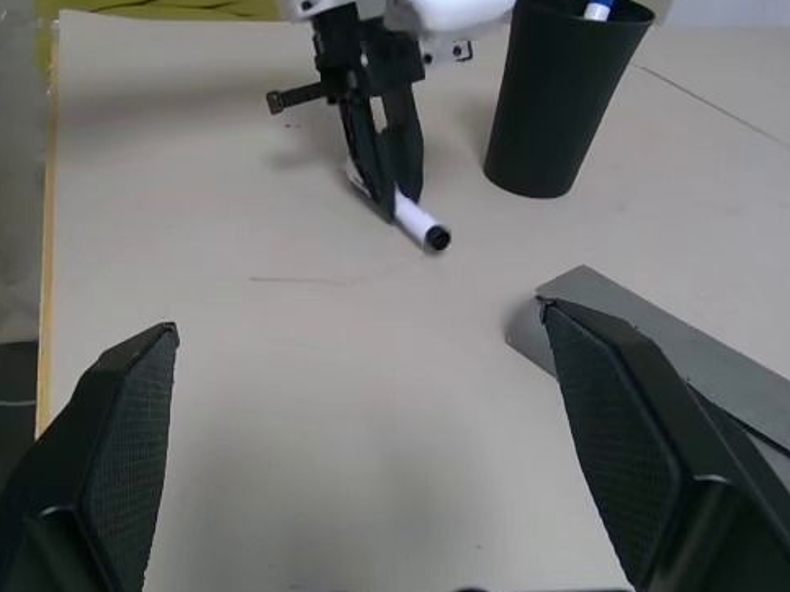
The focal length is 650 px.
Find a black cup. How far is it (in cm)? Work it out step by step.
Position in the image: (566, 61)
Edges: (499, 186), (582, 19)
Size in the image = √((582 − 499)² + (186 − 19)²) = 186 px
Actual size ≈ 11.7 cm
Distance = focal length × actual size ÷ size in the image = 650 × 11.7 ÷ 186 = 40.9 cm
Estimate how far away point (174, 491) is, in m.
0.24
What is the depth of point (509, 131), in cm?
42.2
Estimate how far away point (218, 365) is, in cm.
29.0
